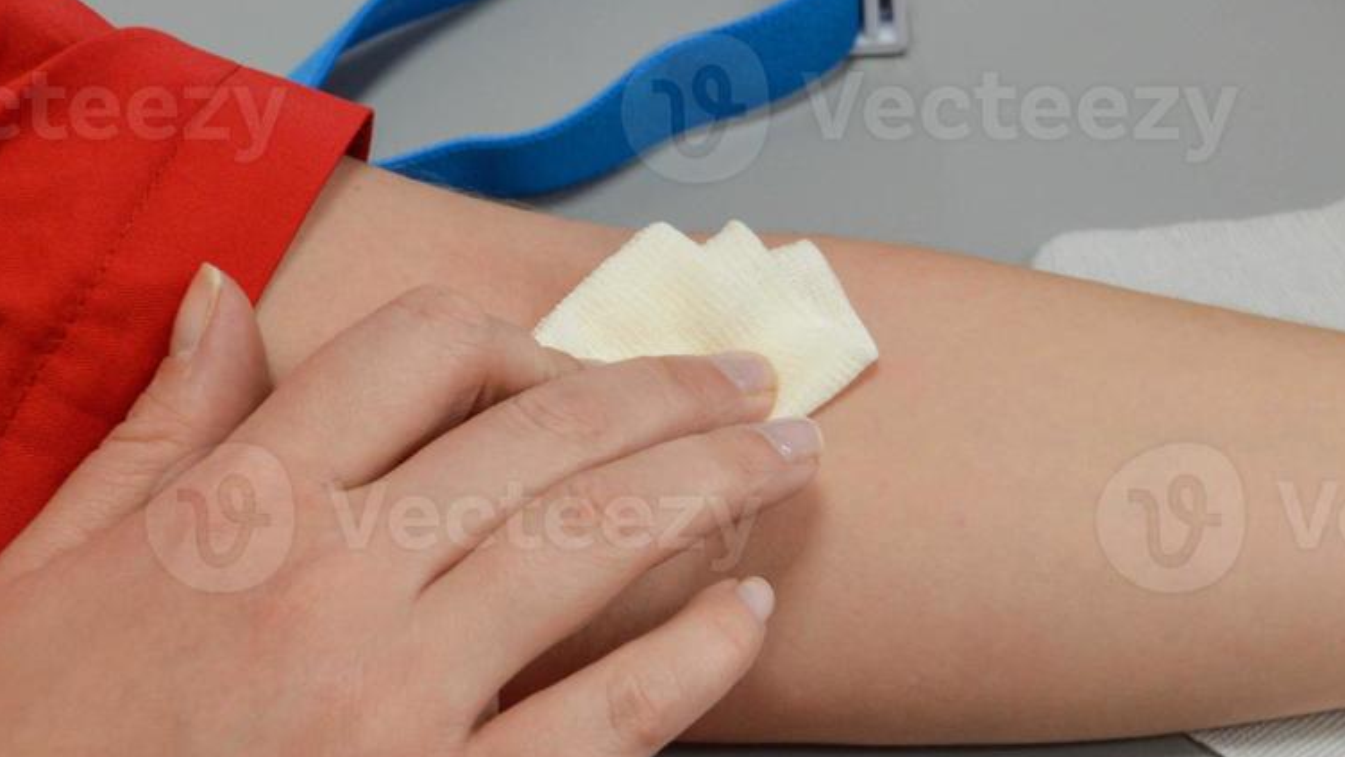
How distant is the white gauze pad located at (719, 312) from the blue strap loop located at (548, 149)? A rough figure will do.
7 centimeters.
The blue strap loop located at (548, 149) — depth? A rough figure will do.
49 centimeters.
